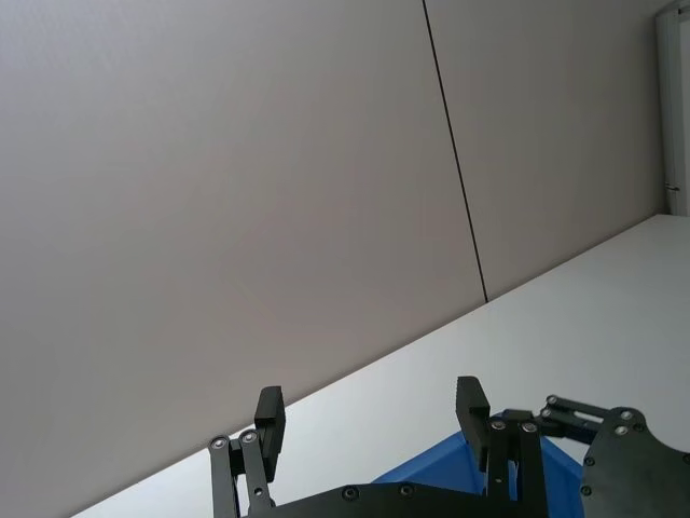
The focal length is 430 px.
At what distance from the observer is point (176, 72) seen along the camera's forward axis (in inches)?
18.28

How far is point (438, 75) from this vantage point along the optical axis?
591 mm

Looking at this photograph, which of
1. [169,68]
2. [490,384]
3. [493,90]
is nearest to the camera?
[169,68]

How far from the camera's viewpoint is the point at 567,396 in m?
0.453

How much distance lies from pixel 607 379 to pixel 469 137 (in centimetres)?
36.7

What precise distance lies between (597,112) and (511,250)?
0.933ft

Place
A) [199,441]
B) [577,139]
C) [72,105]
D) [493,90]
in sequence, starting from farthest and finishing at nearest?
1. [577,139]
2. [493,90]
3. [199,441]
4. [72,105]

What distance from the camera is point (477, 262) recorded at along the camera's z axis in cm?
67.6

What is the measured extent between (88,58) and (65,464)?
450mm

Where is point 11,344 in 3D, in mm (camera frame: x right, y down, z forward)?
(-355, 97, 445)

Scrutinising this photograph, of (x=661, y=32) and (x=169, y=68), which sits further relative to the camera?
(x=661, y=32)

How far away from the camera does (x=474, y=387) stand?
17.2 cm

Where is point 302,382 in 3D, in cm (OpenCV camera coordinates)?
(-6.2, 18.0, 58.9)

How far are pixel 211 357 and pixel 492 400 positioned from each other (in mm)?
341

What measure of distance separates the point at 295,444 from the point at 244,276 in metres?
0.210

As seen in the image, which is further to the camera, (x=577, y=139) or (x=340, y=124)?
(x=577, y=139)

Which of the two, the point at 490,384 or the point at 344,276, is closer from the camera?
the point at 490,384

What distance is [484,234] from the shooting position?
2.202 feet

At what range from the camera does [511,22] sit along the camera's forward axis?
0.621 m

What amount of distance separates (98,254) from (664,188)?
970mm

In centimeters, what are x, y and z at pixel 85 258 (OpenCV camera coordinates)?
(-28.4, 0.6, 45.9)

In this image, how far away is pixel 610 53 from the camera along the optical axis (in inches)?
27.87

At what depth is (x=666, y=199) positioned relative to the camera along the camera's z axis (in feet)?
2.668
